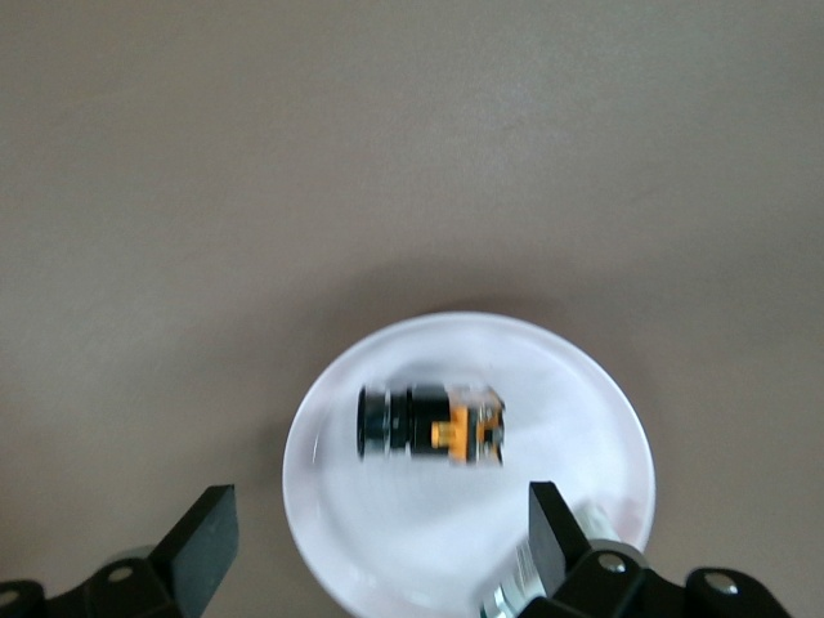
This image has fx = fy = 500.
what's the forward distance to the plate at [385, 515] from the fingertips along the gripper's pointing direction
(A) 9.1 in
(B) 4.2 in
(B)
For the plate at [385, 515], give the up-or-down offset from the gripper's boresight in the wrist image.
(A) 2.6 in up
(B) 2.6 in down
(B)
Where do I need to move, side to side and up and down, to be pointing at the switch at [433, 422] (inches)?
0.8 in to the right; 0.1 in up.
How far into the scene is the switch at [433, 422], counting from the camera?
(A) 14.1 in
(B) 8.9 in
(B)
